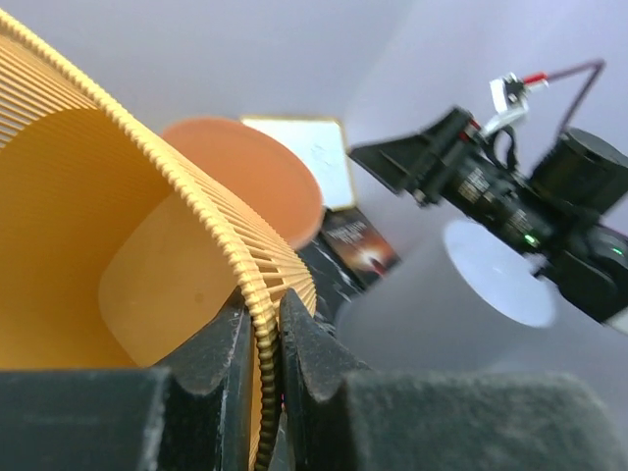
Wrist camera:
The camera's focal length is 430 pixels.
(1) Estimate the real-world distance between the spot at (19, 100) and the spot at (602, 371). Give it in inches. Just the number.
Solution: 36.0
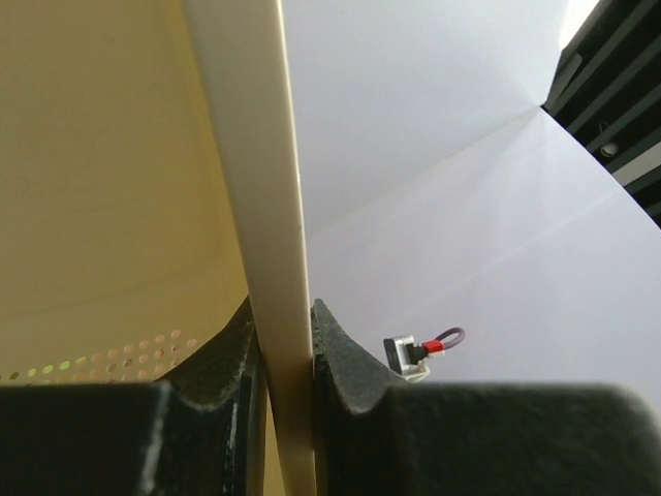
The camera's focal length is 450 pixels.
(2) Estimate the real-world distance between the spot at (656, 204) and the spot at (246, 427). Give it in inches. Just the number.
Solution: 106.7
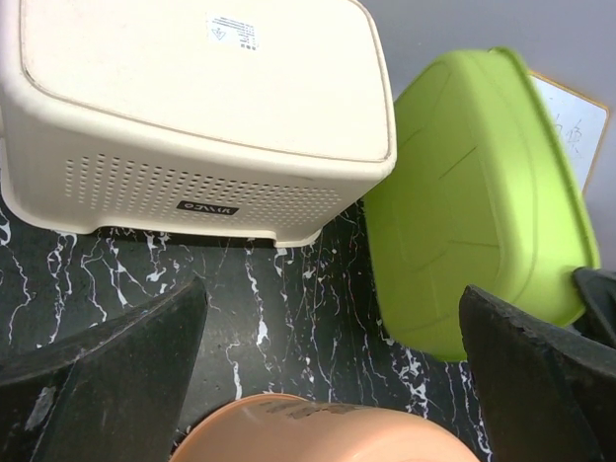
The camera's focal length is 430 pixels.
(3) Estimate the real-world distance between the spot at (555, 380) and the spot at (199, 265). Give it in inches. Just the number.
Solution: 18.0
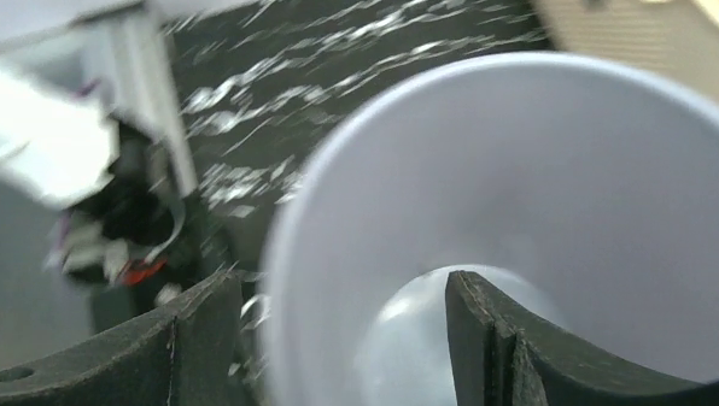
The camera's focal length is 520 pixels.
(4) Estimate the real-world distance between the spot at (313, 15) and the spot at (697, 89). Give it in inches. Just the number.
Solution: 16.6
